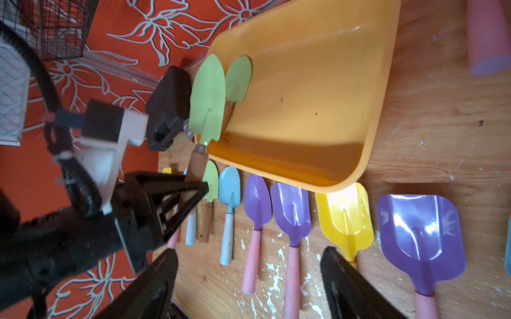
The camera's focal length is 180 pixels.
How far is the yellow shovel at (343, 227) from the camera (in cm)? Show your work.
Physical size ≈ 6.6 cm
Edges: (322, 231), (371, 223)
Size in pixels = sqrt((371 - 322)^2 + (231 - 223)^2) = 50 px
Distance = focal length * physical size / size in pixels = 180 * 6.6 / 50 = 23.8 cm
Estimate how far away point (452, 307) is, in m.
0.19
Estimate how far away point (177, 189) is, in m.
0.21
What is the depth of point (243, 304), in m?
0.38
